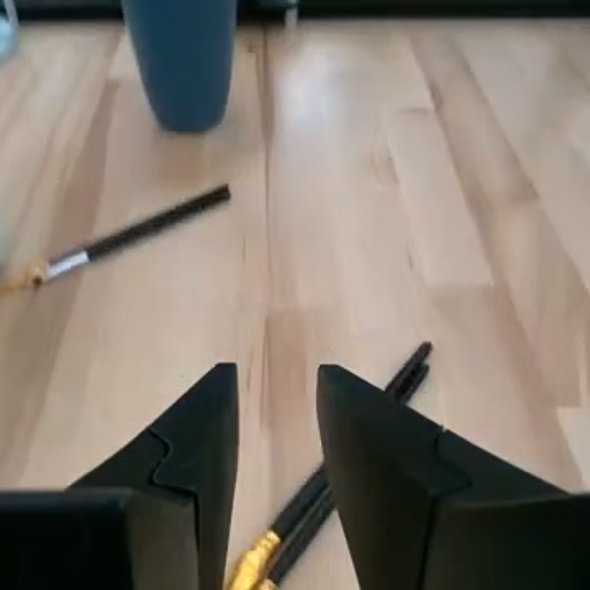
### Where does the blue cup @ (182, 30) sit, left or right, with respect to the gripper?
The blue cup @ (182, 30) is positioned to the gripper's left.

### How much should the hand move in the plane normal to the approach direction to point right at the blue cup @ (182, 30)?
To center the blue cup @ (182, 30) on the tool axis, the gripper moves 4.3 centimetres left and 10.3 centimetres up.

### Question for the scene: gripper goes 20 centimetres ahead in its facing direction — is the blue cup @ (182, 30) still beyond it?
Yes.

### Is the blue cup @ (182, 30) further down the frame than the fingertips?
No.

